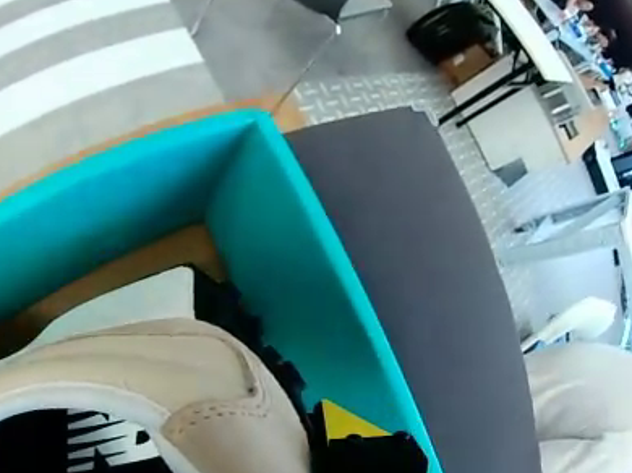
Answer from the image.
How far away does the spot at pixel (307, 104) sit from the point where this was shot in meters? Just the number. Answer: 1.326
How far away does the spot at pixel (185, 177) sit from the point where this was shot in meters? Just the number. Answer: 0.147
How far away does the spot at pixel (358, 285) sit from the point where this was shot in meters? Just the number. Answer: 0.130
